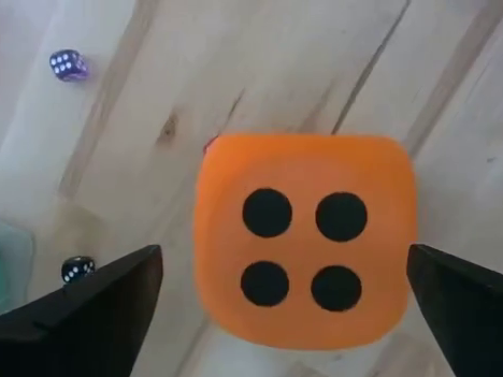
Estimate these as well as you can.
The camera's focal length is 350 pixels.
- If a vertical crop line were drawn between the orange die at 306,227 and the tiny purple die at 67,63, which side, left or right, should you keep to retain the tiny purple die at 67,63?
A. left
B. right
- A
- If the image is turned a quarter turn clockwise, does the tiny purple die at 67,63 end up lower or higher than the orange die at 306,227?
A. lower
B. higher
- B
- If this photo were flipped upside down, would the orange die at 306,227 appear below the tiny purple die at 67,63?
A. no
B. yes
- A
